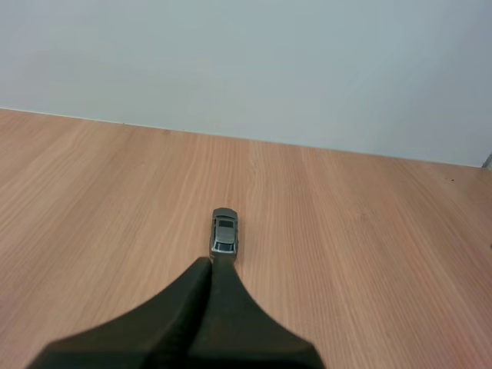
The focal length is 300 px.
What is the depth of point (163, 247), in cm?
28.3
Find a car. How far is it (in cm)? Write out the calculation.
Position in the image: (224, 218)
Endpoints: (211, 233), (237, 233)
Apparent span = 237 - 211 = 26 px
Actual span: about 2.5 cm
Distance = focal length * actual span / apparent span = 300 * 2.5 / 26 = 28.8 cm
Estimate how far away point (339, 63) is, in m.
0.418
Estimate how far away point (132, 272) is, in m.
0.256
